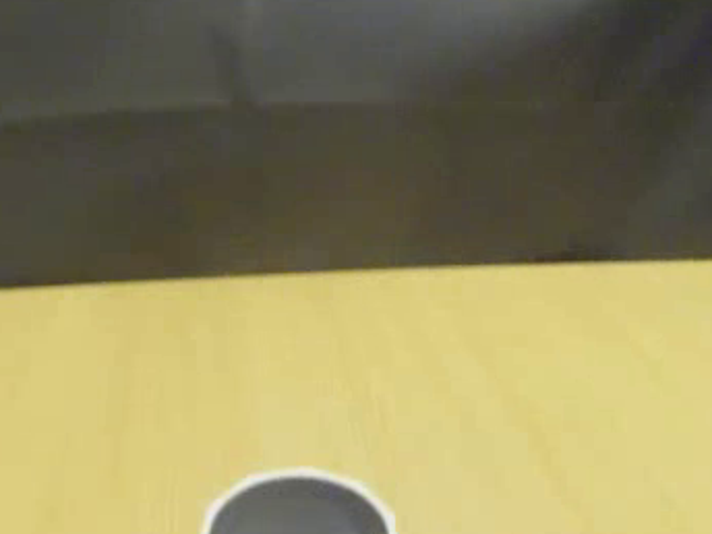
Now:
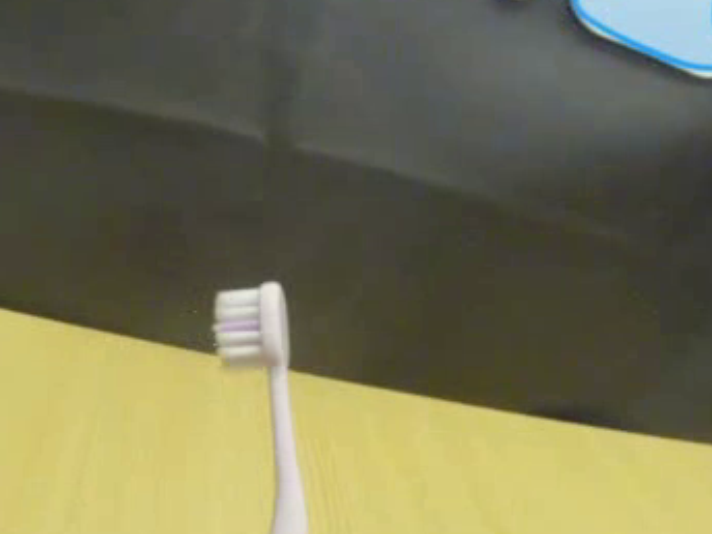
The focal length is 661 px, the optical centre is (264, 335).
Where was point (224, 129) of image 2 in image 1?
[198, 105]
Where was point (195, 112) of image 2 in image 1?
[171, 98]
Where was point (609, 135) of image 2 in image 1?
[516, 26]
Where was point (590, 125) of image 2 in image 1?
[497, 22]
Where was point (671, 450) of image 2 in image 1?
[659, 272]
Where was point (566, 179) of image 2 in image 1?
[489, 71]
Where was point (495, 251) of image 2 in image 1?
[448, 145]
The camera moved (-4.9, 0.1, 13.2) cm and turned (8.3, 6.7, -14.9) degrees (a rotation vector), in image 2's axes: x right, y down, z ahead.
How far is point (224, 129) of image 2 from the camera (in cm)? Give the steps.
Match in image 1: (198, 105)
Lens distortion: too large to triangulate
Depth ≈ 49.6 cm
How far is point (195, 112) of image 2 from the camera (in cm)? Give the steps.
Match in image 1: (171, 98)
Lens distortion: too large to triangulate
Depth ≈ 49.1 cm
